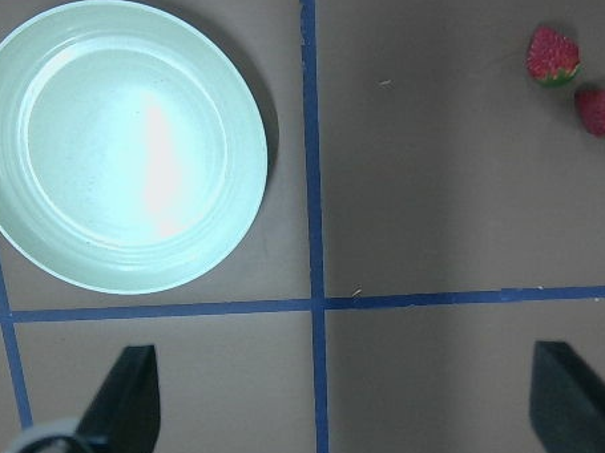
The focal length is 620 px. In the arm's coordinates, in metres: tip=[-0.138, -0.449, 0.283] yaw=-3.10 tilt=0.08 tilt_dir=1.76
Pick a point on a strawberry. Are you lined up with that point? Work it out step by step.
Strawberry: at (552, 61)
Spot straight below the gripper: (319, 145)
Offset right in the picture ≈ 0.145 m
Offset up in the picture ≈ 0.056 m
Picture right, in the arm's axes = (cos(yaw), sin(yaw)) = (cos(-3.10), sin(-3.10)) = (-0.999, -0.042)
Picture up, in the arm's axes = (-sin(yaw), cos(yaw)) = (0.042, -0.999)
Move = offset right × picture right + offset up × picture up = 0.145 × (-0.999, -0.042) + 0.056 × (0.042, -0.999) = (-0.143, -0.062) m
Target = tip + move = (-0.138, -0.449) + (-0.143, -0.062) = (-0.281, -0.511) m
Distance to move = √((-0.143)² + (-0.062)²) = 0.156 m
Lined up (within 0.02 m)? 0.156 ≥ 0.02, so no
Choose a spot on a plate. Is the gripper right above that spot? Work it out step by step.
Plate: at (119, 153)
Spot straight below the gripper: (319, 145)
Offset right in the picture ≈ -0.139 m
Offset up in the picture ≈ -0.002 m
Picture right, in the arm's axes = (cos(yaw), sin(yaw)) = (cos(-3.10), sin(-3.10)) = (-0.999, -0.042)
Picture up, in the arm's axes = (-sin(yaw), cos(yaw)) = (0.042, -0.999)
Move = offset right × picture right + offset up × picture up = -0.139 × (-0.999, -0.042) + (-0.002) × (0.042, -0.999) = (0.139, 0.008) m
Target = tip + move = (-0.138, -0.449) + (0.139, 0.008) = (0.001, -0.441) m
Distance to move = √(0.139² + 0.008²) = 0.139 m
Lined up (within 0.02 m)? 0.139 ≥ 0.02, so no
